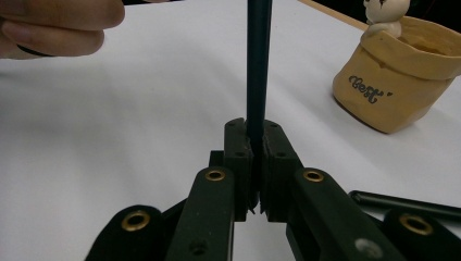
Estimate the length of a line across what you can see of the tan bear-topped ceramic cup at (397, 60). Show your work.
Physical span ≈ 10.0 cm
Edge pixels: (360, 119), (423, 20)
Span in the image = √((423 − 360)² + (119 − 20)²) = 117 px
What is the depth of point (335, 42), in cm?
34.9
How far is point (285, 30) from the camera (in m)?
0.364
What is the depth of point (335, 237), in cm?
4.4
